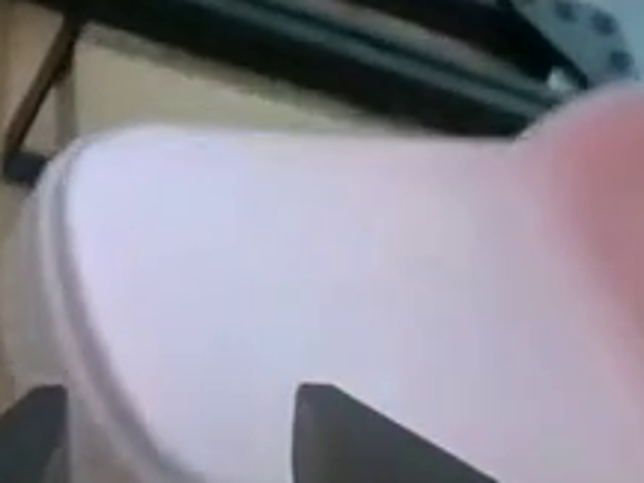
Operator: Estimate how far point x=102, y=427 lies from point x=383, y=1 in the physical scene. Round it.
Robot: About 25 centimetres.
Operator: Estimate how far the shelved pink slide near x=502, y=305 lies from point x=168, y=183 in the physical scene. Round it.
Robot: About 7 centimetres.
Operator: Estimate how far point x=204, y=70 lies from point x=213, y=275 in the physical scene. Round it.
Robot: About 14 centimetres.
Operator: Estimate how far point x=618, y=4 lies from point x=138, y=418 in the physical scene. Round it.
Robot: About 269 centimetres.
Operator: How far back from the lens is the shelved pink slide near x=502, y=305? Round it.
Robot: Depth: 21 centimetres.
